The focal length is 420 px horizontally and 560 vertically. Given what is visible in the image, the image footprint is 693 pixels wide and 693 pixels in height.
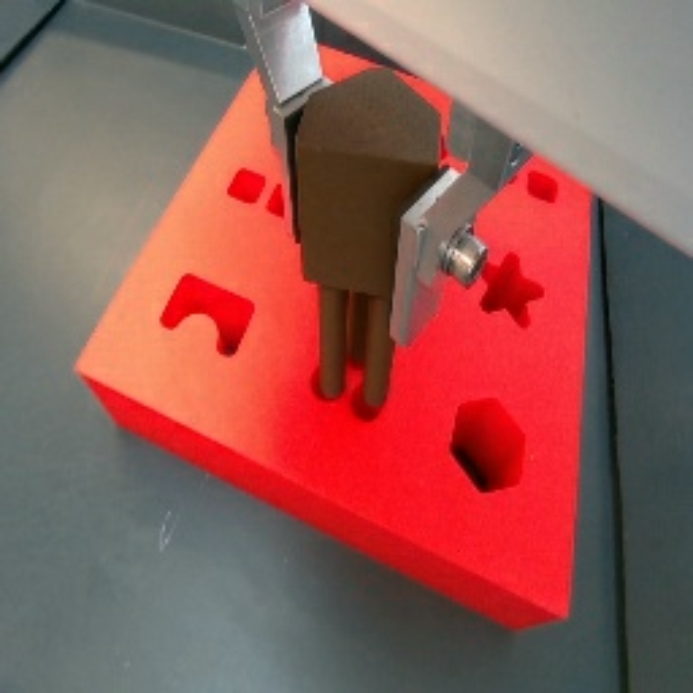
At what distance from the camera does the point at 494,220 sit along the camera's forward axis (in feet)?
0.808

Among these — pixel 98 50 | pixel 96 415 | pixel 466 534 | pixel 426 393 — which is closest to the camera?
pixel 466 534

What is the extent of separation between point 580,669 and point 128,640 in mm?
216

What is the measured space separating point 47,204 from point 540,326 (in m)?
0.326

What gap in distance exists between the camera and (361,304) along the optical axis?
7.05 inches

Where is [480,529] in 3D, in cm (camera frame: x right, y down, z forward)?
(5.9, 5.8, 17.6)

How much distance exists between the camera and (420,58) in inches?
3.10

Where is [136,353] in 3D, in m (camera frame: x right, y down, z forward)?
(-0.095, 0.002, 0.199)

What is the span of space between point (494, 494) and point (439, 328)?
0.065 metres

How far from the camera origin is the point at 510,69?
2.69 inches

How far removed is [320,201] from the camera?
0.126 metres

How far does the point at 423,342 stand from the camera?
0.691 feet

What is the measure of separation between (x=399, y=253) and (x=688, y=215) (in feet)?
0.208

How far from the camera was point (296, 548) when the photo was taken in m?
0.216

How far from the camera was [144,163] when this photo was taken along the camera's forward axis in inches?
12.39

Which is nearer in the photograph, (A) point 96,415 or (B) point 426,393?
(B) point 426,393

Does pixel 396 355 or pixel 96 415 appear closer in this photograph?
pixel 396 355

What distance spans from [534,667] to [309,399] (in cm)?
14.5

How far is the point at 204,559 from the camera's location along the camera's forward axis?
8.32 inches

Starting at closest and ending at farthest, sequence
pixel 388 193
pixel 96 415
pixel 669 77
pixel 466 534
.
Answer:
pixel 669 77
pixel 388 193
pixel 466 534
pixel 96 415

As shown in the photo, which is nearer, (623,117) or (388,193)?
(623,117)

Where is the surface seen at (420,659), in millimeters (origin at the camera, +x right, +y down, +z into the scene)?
(39, 112, 200)

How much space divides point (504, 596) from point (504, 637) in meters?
0.042
